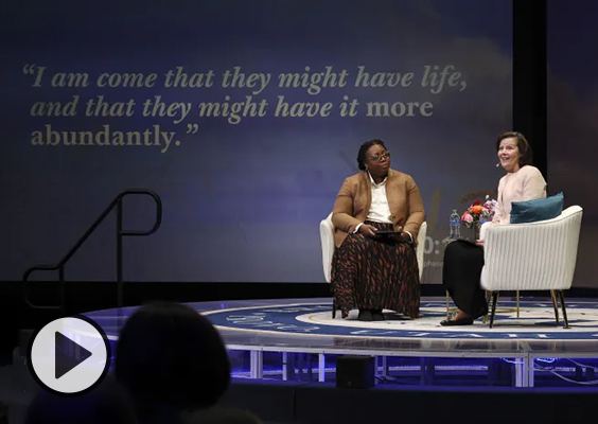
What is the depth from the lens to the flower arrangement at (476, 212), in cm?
1171.0
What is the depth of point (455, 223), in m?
12.514
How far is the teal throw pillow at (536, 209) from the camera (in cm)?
1001.7
